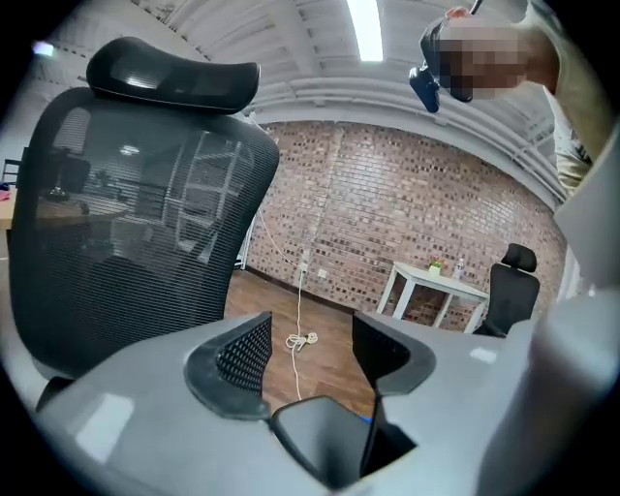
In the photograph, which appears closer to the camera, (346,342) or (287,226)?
(346,342)

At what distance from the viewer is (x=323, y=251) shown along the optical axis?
165.7 centimetres

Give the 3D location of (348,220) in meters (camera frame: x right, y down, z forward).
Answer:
(0.401, -0.259, 1.573)

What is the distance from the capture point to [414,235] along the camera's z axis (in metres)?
1.36

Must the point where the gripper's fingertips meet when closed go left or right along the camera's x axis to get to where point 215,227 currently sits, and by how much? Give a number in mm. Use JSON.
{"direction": "left", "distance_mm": 147}

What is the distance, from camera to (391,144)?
1.39m

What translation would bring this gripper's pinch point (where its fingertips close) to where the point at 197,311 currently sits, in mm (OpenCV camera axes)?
(-174, 45, 59)

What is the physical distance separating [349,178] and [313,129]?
90.0 cm

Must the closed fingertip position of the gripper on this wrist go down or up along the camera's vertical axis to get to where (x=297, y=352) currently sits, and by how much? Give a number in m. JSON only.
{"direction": "down", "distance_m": 0.693}

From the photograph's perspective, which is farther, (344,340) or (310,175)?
(310,175)

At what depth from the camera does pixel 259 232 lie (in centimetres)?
191.1

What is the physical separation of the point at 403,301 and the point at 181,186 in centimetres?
127.9

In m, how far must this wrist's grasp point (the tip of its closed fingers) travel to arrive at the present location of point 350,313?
1.67

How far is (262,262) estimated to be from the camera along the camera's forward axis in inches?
74.94

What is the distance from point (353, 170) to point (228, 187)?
165.2 cm

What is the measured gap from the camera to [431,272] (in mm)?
1206

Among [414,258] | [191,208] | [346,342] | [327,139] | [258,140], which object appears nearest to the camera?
[191,208]

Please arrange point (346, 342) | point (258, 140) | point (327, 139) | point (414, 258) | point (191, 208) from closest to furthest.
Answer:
point (191, 208) → point (258, 140) → point (346, 342) → point (414, 258) → point (327, 139)

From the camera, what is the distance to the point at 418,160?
1.31 meters

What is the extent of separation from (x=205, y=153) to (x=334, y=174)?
163.7cm

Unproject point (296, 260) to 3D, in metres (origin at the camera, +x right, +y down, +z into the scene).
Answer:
(-0.180, 0.198, 1.754)

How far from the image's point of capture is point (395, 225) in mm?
1421

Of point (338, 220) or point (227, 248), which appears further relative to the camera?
point (338, 220)

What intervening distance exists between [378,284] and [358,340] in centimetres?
160.7

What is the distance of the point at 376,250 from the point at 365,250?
11.4 cm

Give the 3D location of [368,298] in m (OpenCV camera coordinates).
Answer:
(0.630, 0.613, 1.507)

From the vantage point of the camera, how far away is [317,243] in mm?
1678
